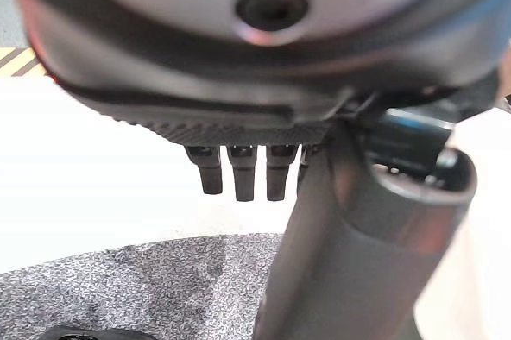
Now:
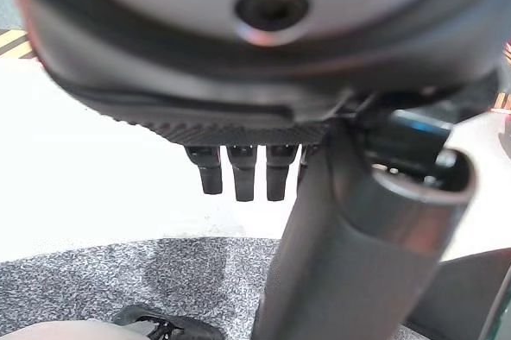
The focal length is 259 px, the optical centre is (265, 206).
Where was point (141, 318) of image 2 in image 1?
[62, 338]
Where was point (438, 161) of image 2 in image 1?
on the gripper
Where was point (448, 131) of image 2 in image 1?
on the gripper
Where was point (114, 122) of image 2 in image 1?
[13, 139]
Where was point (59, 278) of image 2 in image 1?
out of view
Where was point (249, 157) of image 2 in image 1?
on the gripper
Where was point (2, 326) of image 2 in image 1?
out of view
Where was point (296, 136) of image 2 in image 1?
on the gripper
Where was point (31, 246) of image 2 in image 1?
out of view
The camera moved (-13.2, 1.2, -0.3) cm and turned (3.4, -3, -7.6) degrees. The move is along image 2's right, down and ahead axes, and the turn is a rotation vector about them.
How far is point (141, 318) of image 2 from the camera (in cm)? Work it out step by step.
Match in image 1: (62, 338)
Lens distortion: small
Corrected for the turn = (62, 338) rotated by (-3.4, 3, 7.6) degrees = (61, 325)
Disparity in x = 61 - 141 = -80 px
Pixels from centre = 61 - 265 = -204 px
Depth = (focal length * move right - pixels from centre * move ahead) / disparity = (259 * (-13.2) - (-204) * (-0.3)) / (-80) = (-3418.8 - 61.2) / (-80) = -3480 / (-80) = 43.5 cm
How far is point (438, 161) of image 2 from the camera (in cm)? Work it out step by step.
Match in image 1: it moves with the camera, so can't triangulate
Estimated depth ~ 5.5 cm
